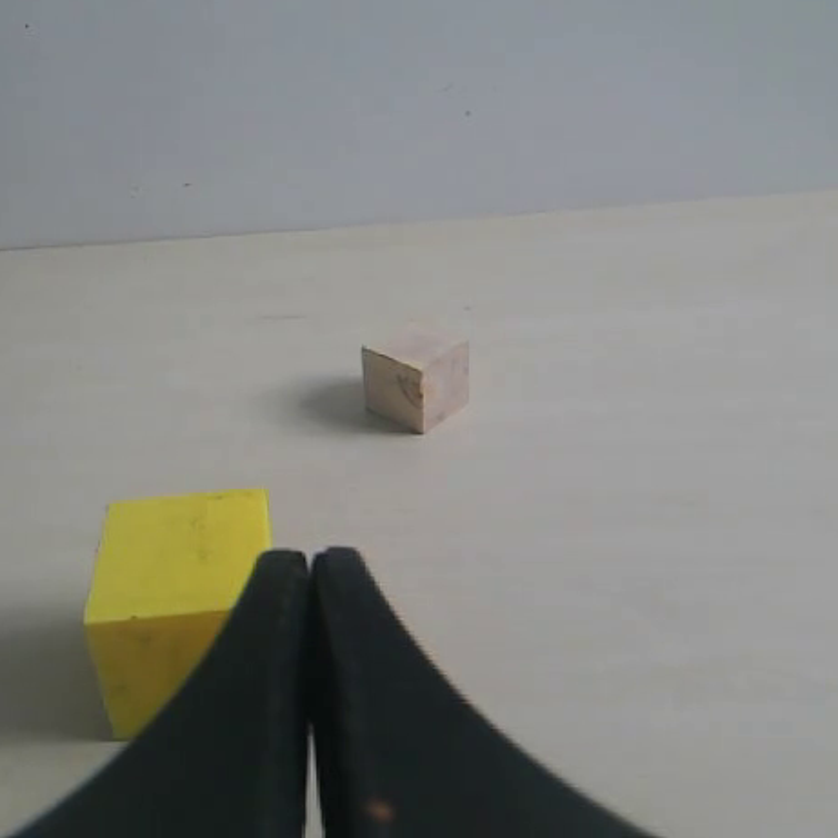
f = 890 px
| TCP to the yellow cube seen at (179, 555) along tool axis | 16.8 centimeters |
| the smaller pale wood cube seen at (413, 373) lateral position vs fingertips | 5.9 centimeters right |
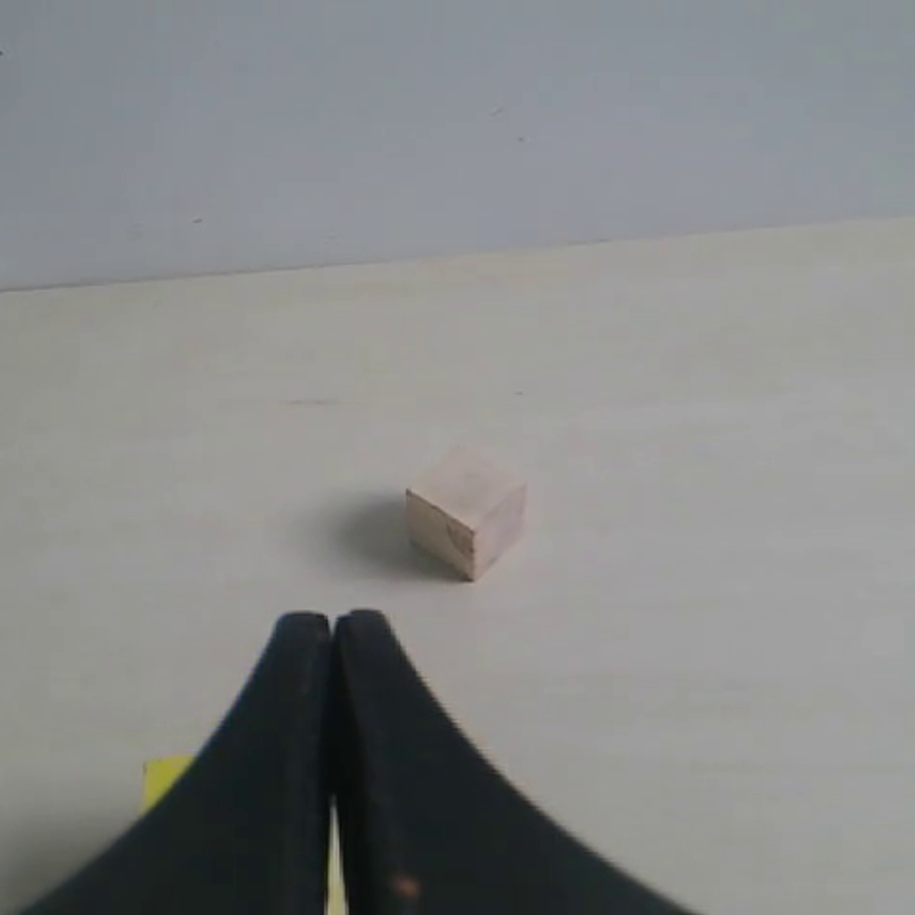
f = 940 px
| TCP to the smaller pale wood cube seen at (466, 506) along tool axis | 28.4 centimeters |
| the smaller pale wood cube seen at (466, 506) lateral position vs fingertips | 6.8 centimeters right |
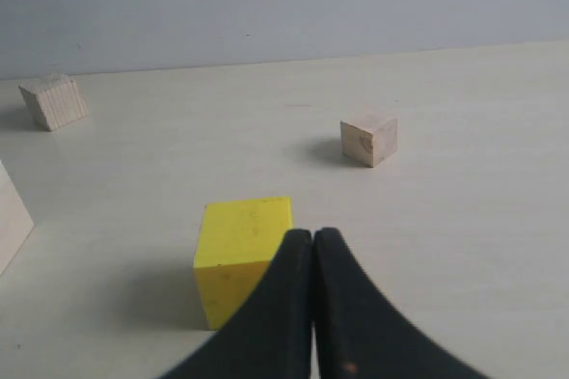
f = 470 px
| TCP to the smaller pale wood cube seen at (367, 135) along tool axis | 30.9 centimeters |
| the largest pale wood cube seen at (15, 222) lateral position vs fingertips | 24.3 centimeters left |
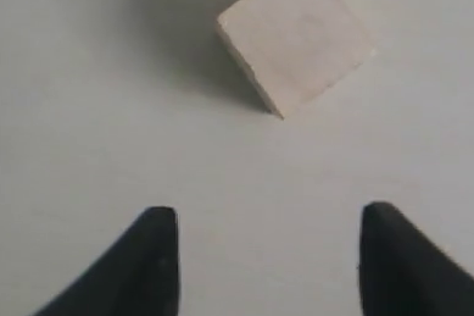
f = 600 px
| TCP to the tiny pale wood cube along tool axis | 9.1 centimeters |
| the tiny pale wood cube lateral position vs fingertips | 1.0 centimeters right |
